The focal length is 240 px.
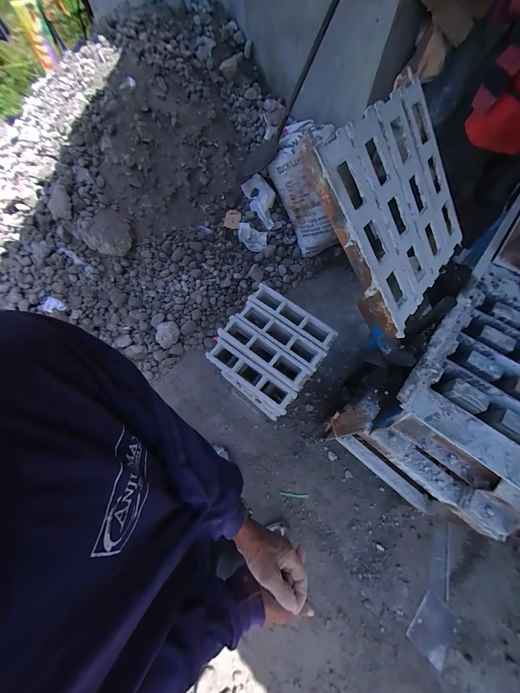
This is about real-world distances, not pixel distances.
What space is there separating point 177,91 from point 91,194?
2.639 ft

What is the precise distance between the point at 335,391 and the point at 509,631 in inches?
46.39

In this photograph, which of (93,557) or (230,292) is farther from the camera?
(230,292)

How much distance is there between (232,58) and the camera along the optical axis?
5.413ft

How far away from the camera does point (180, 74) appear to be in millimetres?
1479

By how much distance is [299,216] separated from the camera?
1.725m

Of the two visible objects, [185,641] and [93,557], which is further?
[185,641]

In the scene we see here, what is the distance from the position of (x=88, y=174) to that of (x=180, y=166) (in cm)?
54.9

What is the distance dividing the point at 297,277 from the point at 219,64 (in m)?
1.570

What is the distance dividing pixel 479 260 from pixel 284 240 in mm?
1331

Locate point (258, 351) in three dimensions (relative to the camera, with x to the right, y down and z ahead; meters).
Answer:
(-0.005, 0.022, 0.991)

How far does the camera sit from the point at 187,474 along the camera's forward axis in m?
0.365

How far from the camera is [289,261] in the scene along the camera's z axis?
1835mm

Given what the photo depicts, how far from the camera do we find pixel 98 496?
0.202 metres

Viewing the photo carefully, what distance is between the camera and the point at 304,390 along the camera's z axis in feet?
4.706

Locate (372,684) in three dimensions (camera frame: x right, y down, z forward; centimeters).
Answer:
(44.5, 134.3, 93.3)

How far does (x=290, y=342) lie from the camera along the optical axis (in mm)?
922

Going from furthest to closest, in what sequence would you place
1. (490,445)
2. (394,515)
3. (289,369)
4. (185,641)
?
(394,515) > (289,369) > (490,445) > (185,641)

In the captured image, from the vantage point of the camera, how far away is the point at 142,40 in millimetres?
1539

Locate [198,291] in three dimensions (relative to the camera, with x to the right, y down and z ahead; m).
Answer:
(-0.423, -0.375, 1.610)

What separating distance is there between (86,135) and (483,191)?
2.396m

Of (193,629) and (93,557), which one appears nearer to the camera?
(93,557)

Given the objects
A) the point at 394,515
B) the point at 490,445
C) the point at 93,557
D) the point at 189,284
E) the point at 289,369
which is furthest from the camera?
the point at 189,284
